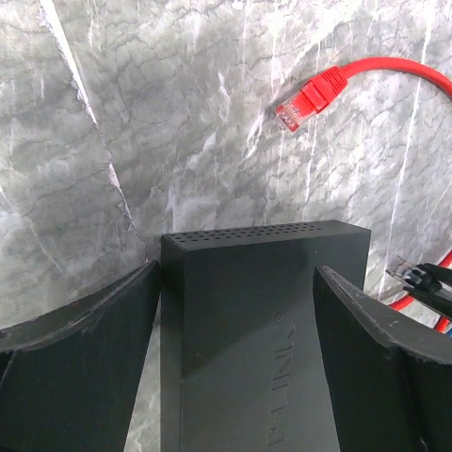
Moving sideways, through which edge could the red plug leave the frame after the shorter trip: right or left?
Right.
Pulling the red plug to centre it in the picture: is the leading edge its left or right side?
Left.
